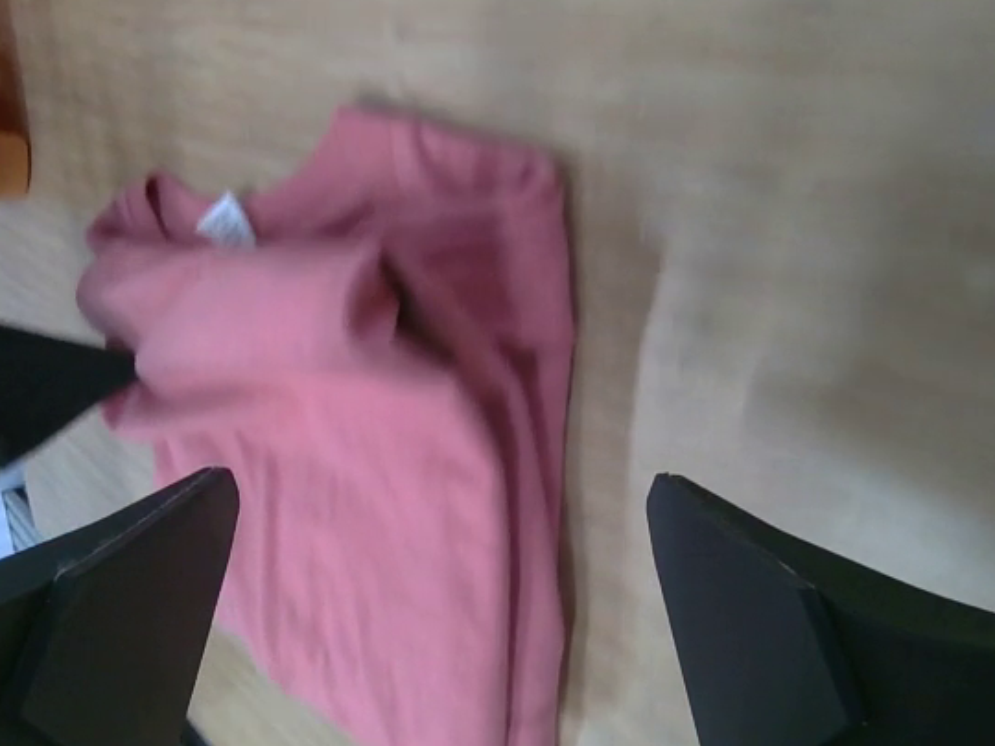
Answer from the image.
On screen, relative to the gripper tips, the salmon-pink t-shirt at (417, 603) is lower.
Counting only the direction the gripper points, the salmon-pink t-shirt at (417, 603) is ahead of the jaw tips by 0.8 inches.
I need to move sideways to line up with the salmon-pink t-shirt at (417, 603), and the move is 0.3 inches left.
